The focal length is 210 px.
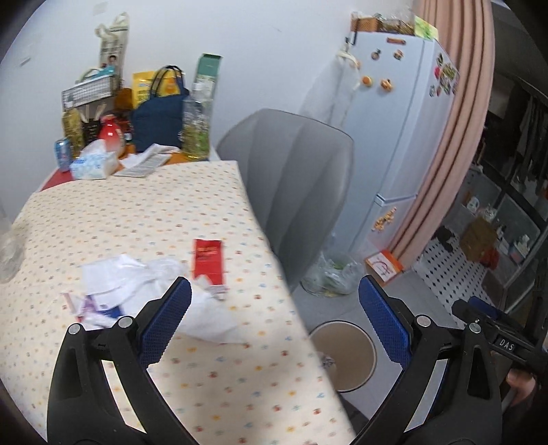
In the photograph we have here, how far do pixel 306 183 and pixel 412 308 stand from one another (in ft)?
4.000

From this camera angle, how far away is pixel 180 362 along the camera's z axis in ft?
0.600

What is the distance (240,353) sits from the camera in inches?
8.25

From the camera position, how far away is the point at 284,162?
2.200 feet

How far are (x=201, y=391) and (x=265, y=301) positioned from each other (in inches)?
6.00

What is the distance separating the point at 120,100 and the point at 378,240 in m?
1.557

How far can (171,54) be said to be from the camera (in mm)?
627

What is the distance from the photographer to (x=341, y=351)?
0.637 m

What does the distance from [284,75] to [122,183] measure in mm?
909

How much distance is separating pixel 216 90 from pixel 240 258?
86.2 centimetres

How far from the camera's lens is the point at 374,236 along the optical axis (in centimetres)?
112.5

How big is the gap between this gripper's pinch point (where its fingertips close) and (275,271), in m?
0.197

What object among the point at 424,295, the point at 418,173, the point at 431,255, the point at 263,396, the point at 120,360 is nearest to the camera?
the point at 120,360

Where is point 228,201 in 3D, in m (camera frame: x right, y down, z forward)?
(-0.097, -0.038, 0.448)

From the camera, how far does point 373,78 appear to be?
786mm

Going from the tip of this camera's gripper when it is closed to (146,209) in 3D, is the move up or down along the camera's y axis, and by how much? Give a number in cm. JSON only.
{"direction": "up", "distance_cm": 5.5}

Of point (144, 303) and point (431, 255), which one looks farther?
point (431, 255)

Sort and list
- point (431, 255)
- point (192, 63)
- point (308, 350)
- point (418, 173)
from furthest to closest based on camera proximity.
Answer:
point (431, 255) → point (418, 173) → point (192, 63) → point (308, 350)

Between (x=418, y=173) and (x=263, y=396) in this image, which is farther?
(x=418, y=173)

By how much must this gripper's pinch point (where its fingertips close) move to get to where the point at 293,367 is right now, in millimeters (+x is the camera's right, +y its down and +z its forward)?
(24, 141, 74)

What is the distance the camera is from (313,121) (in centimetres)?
63.2

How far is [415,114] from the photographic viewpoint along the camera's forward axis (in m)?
0.671

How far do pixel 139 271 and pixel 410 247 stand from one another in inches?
59.80

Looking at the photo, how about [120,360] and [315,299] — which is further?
[315,299]

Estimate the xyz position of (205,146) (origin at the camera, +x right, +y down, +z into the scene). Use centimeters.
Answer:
(-20.6, -21.9, 58.5)

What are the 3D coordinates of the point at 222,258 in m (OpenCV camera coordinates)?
(-0.080, 0.063, 0.321)

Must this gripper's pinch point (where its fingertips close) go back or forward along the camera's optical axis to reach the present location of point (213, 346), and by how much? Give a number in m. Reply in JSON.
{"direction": "forward", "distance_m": 0.079}
